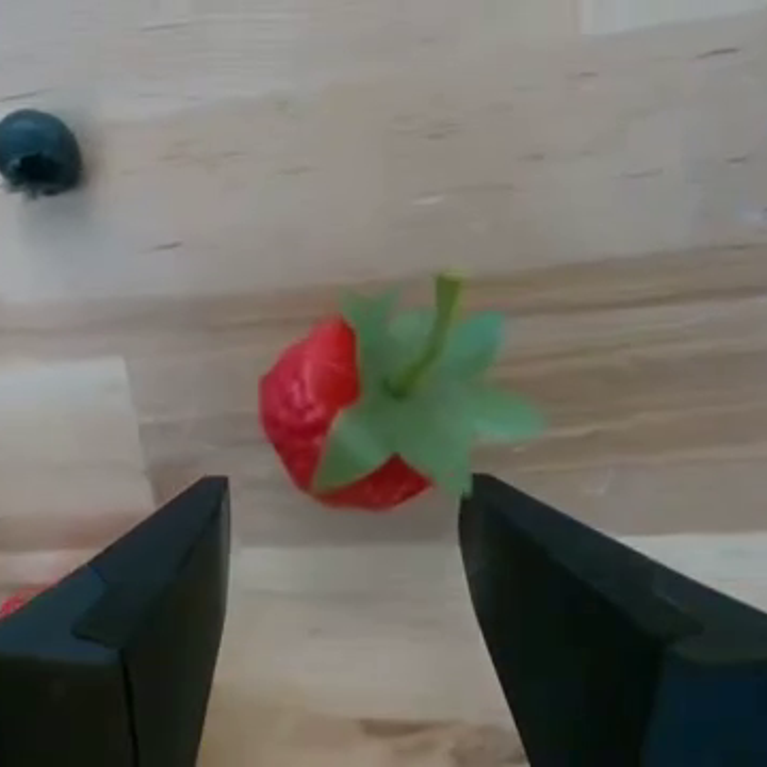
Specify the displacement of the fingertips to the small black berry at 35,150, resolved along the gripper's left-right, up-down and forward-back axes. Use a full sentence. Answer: To land the fingertips on the small black berry at 35,150, translate the gripper 0.055 m to the left, 0.052 m up and 0.032 m forward.
